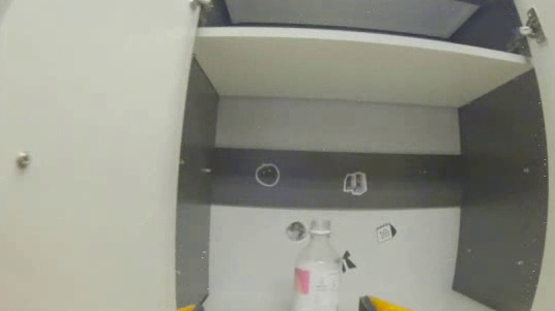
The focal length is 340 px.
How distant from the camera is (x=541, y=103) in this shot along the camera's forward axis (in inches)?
14.66

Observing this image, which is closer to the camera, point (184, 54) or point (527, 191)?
point (184, 54)

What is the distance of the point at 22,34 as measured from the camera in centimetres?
11.9

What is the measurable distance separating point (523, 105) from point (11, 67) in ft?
1.99

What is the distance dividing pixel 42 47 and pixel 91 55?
0.05 m

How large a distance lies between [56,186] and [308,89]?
1.674 feet

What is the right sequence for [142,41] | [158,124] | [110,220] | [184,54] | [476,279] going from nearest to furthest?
[110,220] → [142,41] → [158,124] → [184,54] → [476,279]

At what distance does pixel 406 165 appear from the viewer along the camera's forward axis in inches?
25.69

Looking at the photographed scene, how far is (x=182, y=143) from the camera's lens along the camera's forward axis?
0.42 meters

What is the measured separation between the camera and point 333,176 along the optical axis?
25.65 inches

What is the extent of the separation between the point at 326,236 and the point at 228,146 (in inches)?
12.41

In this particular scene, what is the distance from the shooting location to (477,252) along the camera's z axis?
541 millimetres

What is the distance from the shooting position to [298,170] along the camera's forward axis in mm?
652

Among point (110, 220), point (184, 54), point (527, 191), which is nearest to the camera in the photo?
point (110, 220)

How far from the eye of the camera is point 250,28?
1.354 feet

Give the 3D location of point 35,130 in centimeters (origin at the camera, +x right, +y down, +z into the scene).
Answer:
(-12.8, -1.3, 14.1)

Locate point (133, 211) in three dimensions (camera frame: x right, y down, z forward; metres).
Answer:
(-0.123, 0.056, 0.262)

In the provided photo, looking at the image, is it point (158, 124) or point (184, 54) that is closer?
point (158, 124)

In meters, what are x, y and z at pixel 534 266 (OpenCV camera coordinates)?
(0.380, 0.192, 0.355)

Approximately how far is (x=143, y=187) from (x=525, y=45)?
0.57 metres

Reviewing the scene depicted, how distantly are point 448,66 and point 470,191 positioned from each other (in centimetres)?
31.3

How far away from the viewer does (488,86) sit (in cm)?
50.4

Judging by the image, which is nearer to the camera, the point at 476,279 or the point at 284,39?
the point at 284,39
